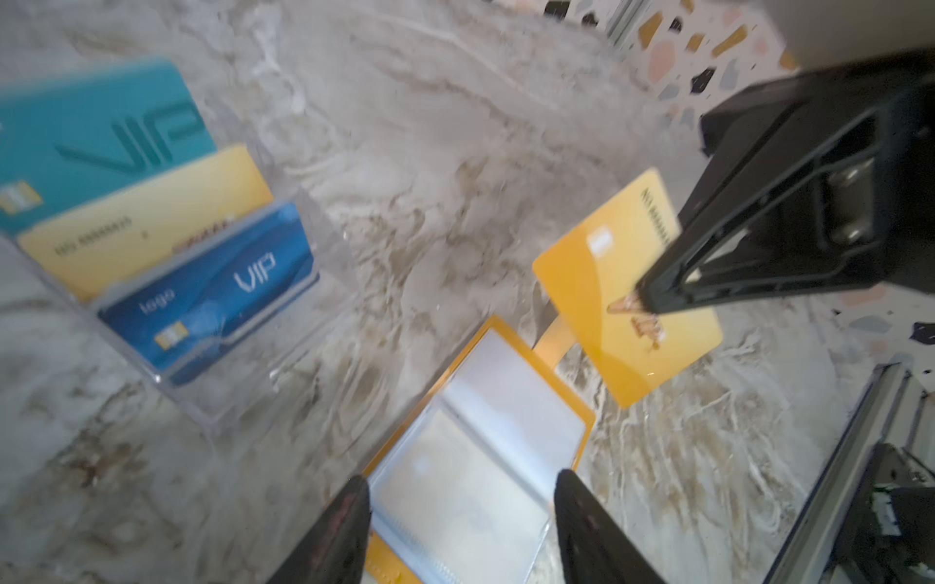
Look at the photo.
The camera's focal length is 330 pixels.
Right or left: which way would the gold credit card located at [95, 246] need to move to be horizontally centred in the frame?
Right
Which direction, right or left, would a robot push the gold VIP card located at [638, 345] to get it to the gold credit card located at [95, 246]?
Left
Quick one: in the image, is the gold VIP card located at [638, 345] down or up from the gold credit card located at [95, 246]?
Down
